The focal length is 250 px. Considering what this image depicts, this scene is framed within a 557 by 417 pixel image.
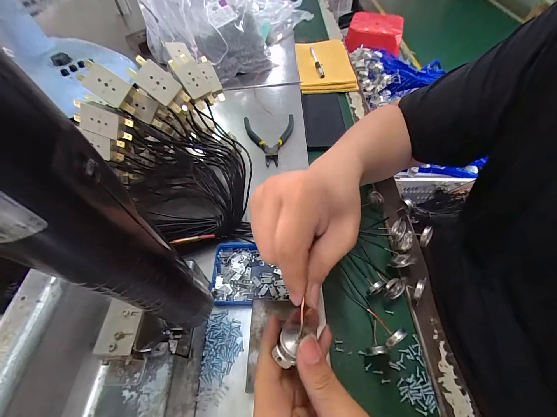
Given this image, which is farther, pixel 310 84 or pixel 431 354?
pixel 310 84

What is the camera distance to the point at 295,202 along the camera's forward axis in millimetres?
158

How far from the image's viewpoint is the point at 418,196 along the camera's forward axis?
3.555 feet

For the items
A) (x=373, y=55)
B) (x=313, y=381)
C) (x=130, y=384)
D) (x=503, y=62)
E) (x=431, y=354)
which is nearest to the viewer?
(x=313, y=381)

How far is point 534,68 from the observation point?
211 mm

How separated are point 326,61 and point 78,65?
0.596 meters

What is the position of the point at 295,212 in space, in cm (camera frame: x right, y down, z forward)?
(1.0, 0.2, 15.6)

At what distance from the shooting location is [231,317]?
27.6 centimetres

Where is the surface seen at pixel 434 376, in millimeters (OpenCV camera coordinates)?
(159, 172, 261)

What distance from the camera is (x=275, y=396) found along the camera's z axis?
150mm

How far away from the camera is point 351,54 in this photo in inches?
46.92

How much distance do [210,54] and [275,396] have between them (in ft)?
2.004

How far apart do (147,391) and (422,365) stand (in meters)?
0.260

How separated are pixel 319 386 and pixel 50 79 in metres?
0.670

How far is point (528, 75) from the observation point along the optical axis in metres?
0.215

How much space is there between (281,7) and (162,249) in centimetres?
84.7

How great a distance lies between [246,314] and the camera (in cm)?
27.8

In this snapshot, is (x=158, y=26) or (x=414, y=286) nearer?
(x=414, y=286)

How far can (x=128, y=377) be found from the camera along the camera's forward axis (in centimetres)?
18.0

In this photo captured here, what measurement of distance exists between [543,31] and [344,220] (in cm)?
23.1

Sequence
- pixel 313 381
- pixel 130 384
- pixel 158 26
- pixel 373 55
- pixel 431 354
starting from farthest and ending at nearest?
pixel 373 55 > pixel 158 26 > pixel 431 354 > pixel 130 384 > pixel 313 381

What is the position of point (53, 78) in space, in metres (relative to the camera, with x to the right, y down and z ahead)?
(-0.427, -0.248, 0.485)

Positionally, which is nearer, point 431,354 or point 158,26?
point 431,354
